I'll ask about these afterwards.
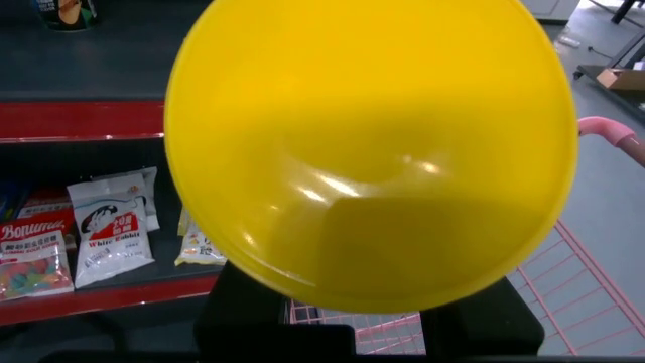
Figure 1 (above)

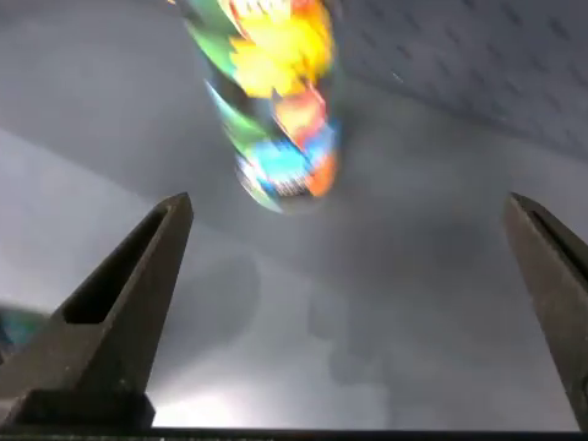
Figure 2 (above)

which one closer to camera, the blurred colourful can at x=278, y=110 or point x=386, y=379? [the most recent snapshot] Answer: The closer one is the blurred colourful can at x=278, y=110.
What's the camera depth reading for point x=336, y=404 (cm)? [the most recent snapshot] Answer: Maybe 19.7 centimeters.
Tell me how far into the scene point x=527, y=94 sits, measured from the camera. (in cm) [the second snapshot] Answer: 21.1 centimeters, roughly.
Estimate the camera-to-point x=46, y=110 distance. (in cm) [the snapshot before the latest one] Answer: 31.7 centimeters.
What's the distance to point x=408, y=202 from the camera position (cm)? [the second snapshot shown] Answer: It's about 23.4 centimeters away.
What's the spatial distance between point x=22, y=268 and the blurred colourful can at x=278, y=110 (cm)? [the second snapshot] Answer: About 18.7 centimeters, straight-line.
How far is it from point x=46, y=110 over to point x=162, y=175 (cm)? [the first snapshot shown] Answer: That's roughly 47.0 centimeters.
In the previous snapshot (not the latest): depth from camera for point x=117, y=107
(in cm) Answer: Roughly 32.8 centimeters.
